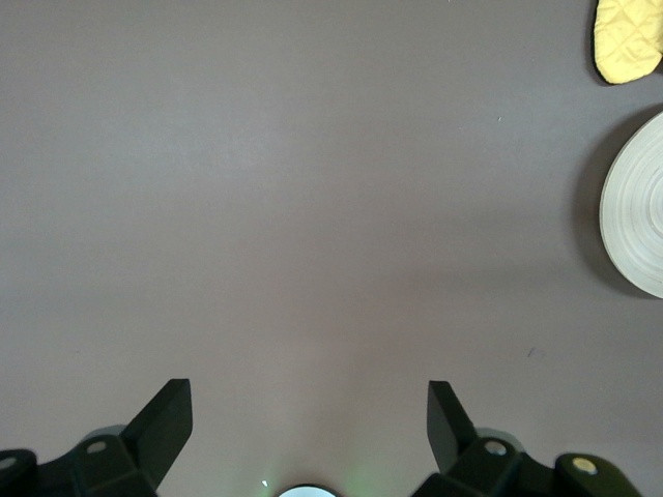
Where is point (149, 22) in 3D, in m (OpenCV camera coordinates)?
(-0.268, -0.334, 0.576)

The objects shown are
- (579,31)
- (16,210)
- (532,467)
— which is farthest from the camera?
(16,210)

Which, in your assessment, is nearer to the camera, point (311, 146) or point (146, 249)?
point (311, 146)

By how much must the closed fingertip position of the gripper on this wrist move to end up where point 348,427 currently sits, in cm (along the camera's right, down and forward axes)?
(3.4, 24.0, 53.0)

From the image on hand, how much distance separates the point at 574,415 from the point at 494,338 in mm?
204

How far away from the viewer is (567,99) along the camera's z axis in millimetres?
583

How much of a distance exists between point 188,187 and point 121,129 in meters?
0.131

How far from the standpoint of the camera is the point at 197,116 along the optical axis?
0.599 m

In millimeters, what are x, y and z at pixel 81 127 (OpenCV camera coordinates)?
(-387, -191, 607)

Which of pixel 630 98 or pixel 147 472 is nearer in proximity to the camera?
pixel 147 472

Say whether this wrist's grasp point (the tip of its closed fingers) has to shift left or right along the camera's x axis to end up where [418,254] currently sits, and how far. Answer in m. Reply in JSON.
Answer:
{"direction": "right", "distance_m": 0.141}

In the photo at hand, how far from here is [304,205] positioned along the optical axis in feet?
2.031

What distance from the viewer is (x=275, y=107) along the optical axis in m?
0.592

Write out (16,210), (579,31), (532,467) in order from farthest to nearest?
(16,210)
(579,31)
(532,467)

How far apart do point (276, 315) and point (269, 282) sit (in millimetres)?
57

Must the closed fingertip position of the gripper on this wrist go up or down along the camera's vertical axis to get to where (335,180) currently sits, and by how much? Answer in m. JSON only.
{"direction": "up", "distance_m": 0.172}

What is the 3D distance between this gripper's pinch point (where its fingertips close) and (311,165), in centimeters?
48.4

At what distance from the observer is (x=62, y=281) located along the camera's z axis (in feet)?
2.151

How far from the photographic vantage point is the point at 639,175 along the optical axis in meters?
0.577

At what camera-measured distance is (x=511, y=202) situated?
61.3 cm

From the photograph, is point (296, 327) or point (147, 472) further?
point (296, 327)

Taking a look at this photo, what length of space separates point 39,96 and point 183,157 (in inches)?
9.17

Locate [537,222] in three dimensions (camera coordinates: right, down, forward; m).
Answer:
(0.313, -0.048, 0.618)

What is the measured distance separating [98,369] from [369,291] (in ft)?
1.584

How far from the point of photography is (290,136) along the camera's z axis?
0.599m

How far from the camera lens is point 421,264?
63.4cm

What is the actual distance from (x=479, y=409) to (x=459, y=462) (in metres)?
0.655
